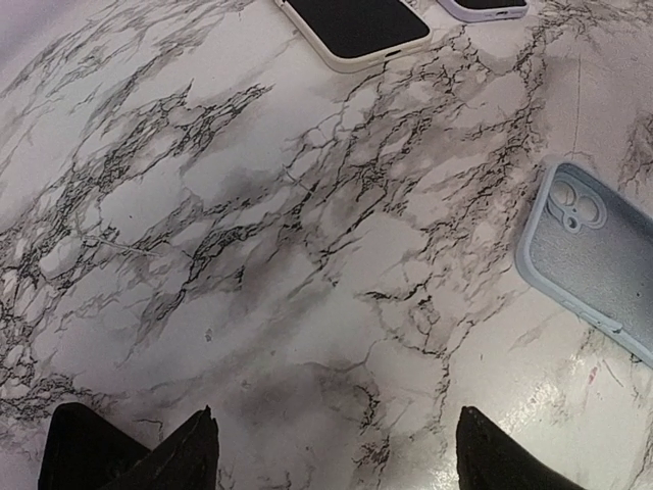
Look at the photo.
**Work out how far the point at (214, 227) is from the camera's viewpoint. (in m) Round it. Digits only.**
0.16

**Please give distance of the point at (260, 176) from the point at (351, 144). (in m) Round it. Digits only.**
0.05

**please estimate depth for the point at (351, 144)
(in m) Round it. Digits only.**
0.17

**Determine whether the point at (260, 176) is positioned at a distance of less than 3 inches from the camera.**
No

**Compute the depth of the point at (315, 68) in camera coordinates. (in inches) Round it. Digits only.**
8

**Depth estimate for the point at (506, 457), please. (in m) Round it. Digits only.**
0.06

